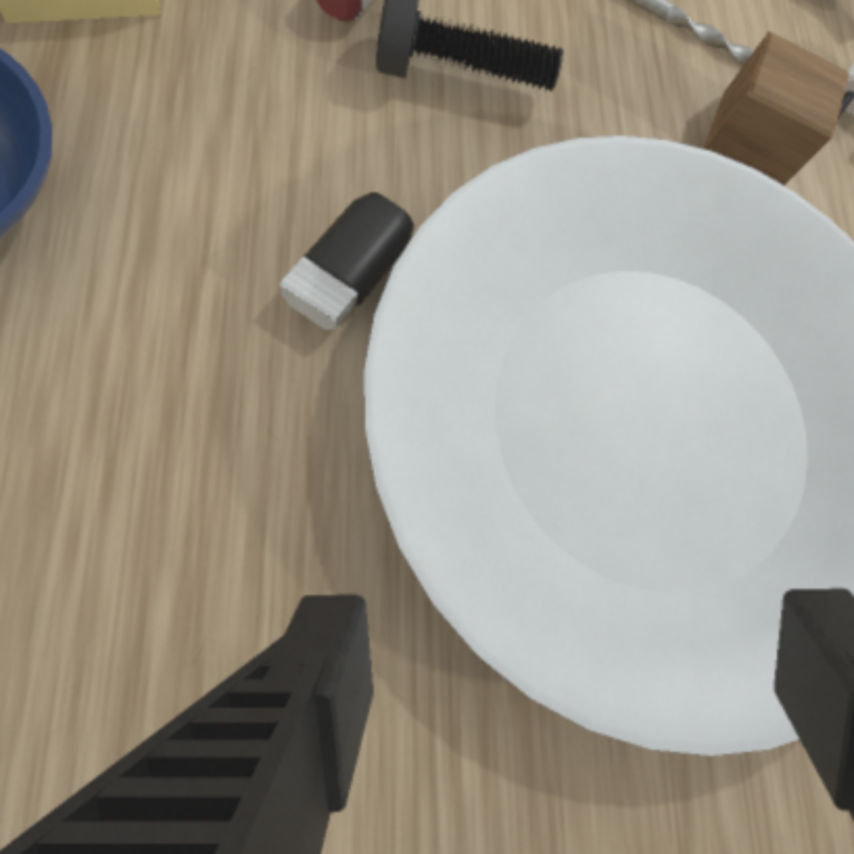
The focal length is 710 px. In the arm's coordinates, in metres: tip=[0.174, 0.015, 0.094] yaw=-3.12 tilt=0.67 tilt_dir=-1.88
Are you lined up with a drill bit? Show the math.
Drill bit: pixel (662, 9)
Where the gripper would land if lowered vertically: (479, 643)
Offset right in the picture ≈ 0.085 m
Offset up in the picture ≈ 0.251 m
Picture right, in the arm's axes = (cos(yaw), sin(yaw)) = (cos(-3.12), sin(-3.12)) = (-1.000, -0.022)
Picture up, in the arm's axes = (-sin(yaw), cos(yaw)) = (0.022, -1.000)
Move = offset right · picture right + offset up · picture up = 0.085 · (-1.000, -0.022) + 0.251 · (0.022, -1.000) = (-0.079, -0.253) m
New position = tip + move = (0.174, 0.015) + (-0.079, -0.253) = (0.095, -0.238) m
Length of the move = √((-0.079)² + (-0.253)²) = 0.265 m
Lined up (within 0.02 m)? 0.265 ≥ 0.02, so no
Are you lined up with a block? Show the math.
Block: pixel (777, 109)
Where the gripper would land if lowered vertically: (479, 643)
Offset right in the picture ≈ 0.109 m
Offset up in the picture ≈ 0.179 m
Picture right, in the arm's axes = (cos(yaw), sin(yaw)) = (cos(-3.12), sin(-3.12)) = (-1.000, -0.022)
Picture up, in the arm's axes = (-sin(yaw), cos(yaw)) = (0.022, -1.000)
Move = offset right · picture right + offset up · picture up = 0.109 · (-1.000, -0.022) + 0.179 · (0.022, -1.000) = (-0.105, -0.181) m
New position = tip + move = (0.174, 0.015) + (-0.105, -0.181) = (0.069, -0.166) m
Length of the move = √((-0.105)² + (-0.181)²) = 0.209 m
Lined up (within 0.02 m)? 0.209 ≥ 0.02, so no
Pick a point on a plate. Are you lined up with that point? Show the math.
Plate: pixel (654, 435)
Where the gripper would land if lowered vertically: (479, 643)
Offset right in the picture ≈ 0.063 m
Offset up in the picture ≈ 0.065 m
Picture right, in the arm's axes = (cos(yaw), sin(yaw)) = (cos(-3.12), sin(-3.12)) = (-1.000, -0.022)
Picture up, in the arm's axes = (-sin(yaw), cos(yaw)) = (0.022, -1.000)
Move = offset right · picture right + offset up · picture up = 0.063 · (-1.000, -0.022) + 0.065 · (0.022, -1.000) = (-0.062, -0.066) m
New position = tip + move = (0.174, 0.015) + (-0.062, -0.066) = (0.112, -0.051) m
Length of the move = √((-0.062)² + (-0.066)²) = 0.091 m
Lined up (within 0.02 m)? 0.091 ≥ 0.02, so no
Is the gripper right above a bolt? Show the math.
Bolt: pixel (458, 44)
Where the gripper would land if lowered vertically: (479, 643)
Offset right in the picture ≈ -0.005 m
Offset up in the picture ≈ 0.200 m
Picture right, in the arm's axes = (cos(yaw), sin(yaw)) = (cos(-3.12), sin(-3.12)) = (-1.000, -0.022)
Picture up, in the arm's axes = (-sin(yaw), cos(yaw)) = (0.022, -1.000)
Move = offset right · picture right + offset up · picture up = -0.005 · (-1.000, -0.022) + 0.200 · (0.022, -1.000) = (0.009, -0.200) m
New position = tip + move = (0.174, 0.015) + (0.009, -0.200) = (0.183, -0.185) m
Length of the move = √(0.009² + (-0.200)²) = 0.200 m
Lined up (within 0.02 m)? 0.200 ≥ 0.02, so no
